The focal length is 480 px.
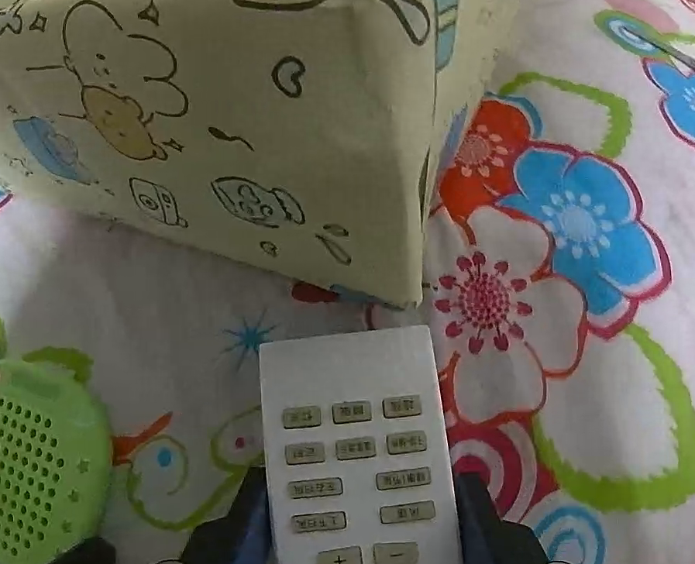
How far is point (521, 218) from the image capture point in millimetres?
159

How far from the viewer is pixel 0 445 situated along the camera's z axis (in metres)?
0.117

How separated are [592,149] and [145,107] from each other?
0.551 feet

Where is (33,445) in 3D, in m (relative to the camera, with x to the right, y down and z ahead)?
(-0.097, 0.045, 0.117)

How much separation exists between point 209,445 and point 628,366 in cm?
13.1

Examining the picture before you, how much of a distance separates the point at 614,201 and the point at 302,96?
0.467 ft

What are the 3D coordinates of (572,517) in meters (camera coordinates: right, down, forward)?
(0.064, 0.064, 0.111)

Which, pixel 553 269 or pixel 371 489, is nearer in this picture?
pixel 371 489

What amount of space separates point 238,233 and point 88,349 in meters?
0.069

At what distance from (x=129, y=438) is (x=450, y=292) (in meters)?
0.109

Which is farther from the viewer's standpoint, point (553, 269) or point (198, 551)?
point (553, 269)

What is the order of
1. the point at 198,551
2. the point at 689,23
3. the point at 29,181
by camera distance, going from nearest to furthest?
1. the point at 198,551
2. the point at 29,181
3. the point at 689,23

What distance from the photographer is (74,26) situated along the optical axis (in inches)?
2.78

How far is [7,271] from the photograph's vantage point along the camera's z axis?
0.160 m

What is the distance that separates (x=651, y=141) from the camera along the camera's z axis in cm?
18.0

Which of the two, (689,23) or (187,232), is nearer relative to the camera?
(187,232)

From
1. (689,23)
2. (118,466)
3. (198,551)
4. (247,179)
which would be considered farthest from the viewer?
(689,23)

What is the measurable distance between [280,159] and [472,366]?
0.270 feet

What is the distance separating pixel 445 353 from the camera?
0.448 ft

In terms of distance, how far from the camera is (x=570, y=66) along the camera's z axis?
0.670 ft

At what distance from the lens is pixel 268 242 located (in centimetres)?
12.2

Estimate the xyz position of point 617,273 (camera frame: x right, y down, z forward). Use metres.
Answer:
(0.093, -0.006, 0.147)

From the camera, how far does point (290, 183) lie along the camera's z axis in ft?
0.309
